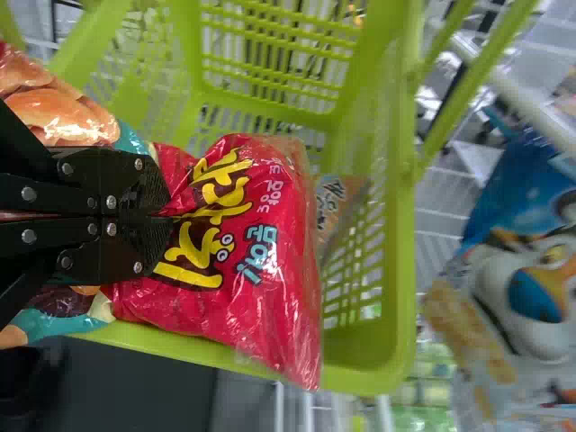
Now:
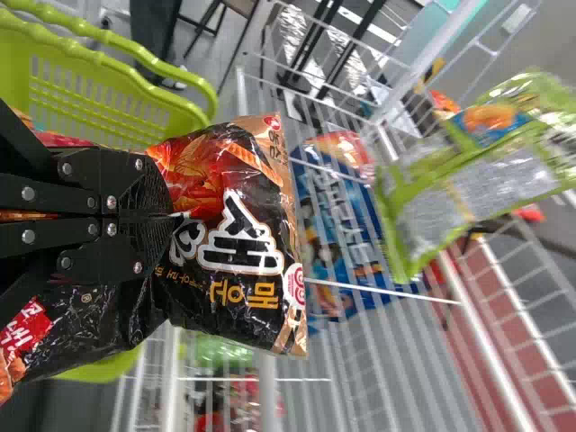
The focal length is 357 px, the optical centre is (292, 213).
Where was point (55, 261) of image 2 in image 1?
on the gripper
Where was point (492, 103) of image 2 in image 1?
out of view
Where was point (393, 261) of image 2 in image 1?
out of view
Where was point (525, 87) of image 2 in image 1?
out of view
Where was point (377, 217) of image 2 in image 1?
out of view
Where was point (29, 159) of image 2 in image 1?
on the gripper
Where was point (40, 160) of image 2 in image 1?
on the gripper
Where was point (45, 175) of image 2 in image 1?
on the gripper
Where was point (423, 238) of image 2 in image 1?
out of view
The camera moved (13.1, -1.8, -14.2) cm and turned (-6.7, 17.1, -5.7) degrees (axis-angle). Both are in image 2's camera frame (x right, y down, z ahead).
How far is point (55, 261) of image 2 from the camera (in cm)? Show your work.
Same point in image 1: it moves with the camera, so can't triangulate
Depth: about 11.4 cm
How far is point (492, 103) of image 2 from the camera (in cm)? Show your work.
Same point in image 1: out of view, so can't triangulate
Depth: about 35.9 cm
